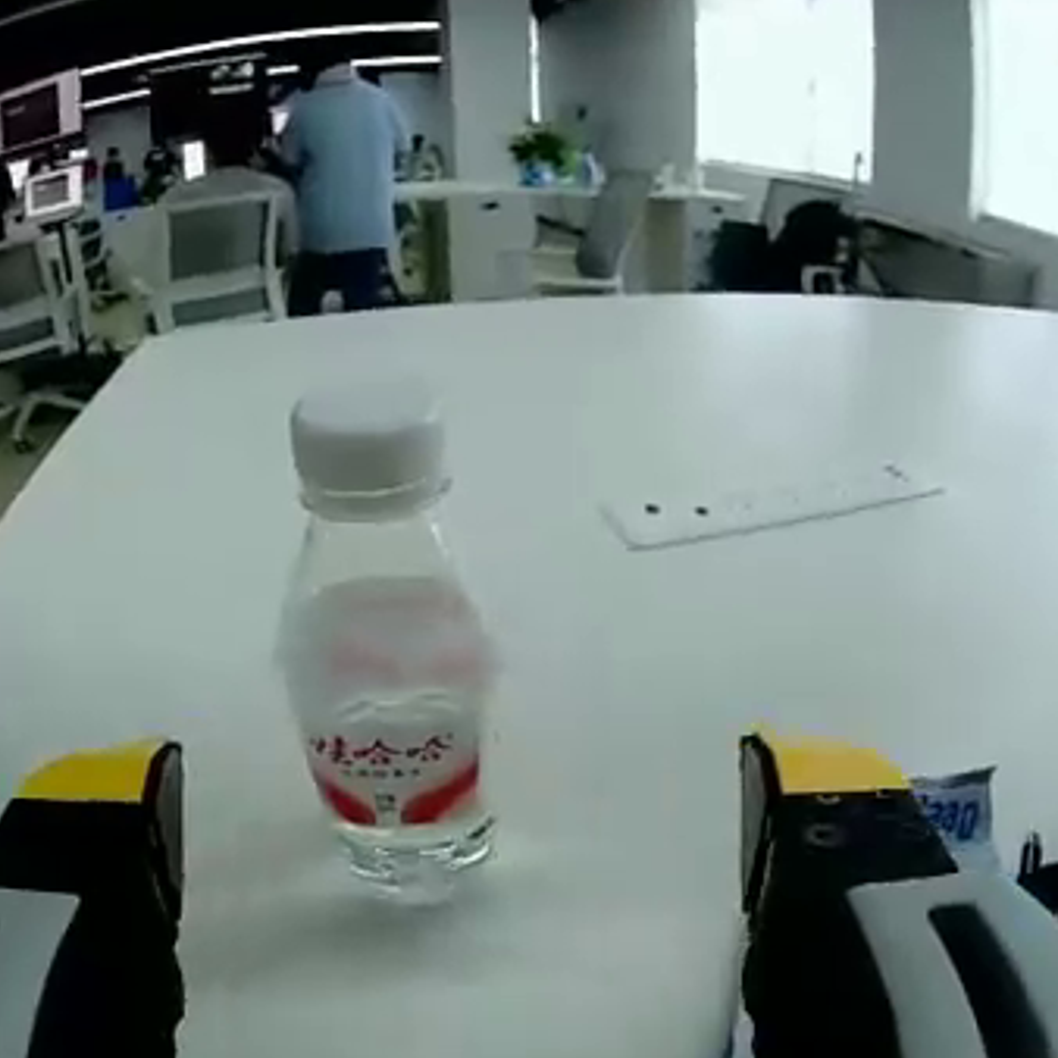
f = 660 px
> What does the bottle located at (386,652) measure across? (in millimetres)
In reality, the bottle located at (386,652) is 46 mm wide.
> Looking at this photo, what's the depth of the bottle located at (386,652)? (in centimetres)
Measured from the camera, the bottle located at (386,652) is 14.2 cm away.
